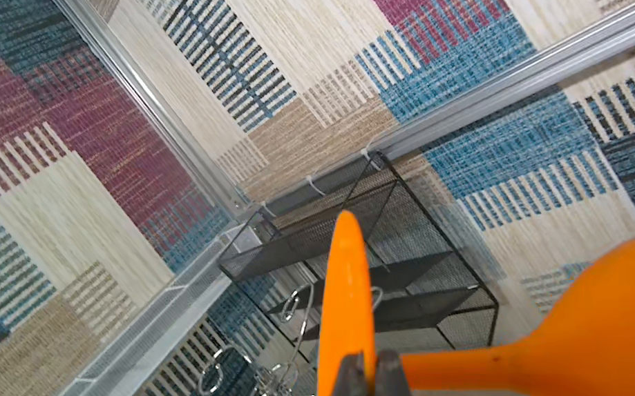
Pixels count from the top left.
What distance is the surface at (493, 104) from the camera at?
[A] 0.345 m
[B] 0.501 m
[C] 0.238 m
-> [B] 0.501 m
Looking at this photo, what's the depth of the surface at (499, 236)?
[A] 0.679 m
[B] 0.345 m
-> [A] 0.679 m
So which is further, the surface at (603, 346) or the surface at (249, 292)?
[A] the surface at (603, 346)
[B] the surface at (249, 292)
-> [B] the surface at (249, 292)
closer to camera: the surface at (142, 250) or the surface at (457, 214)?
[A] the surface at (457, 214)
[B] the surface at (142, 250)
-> [A] the surface at (457, 214)
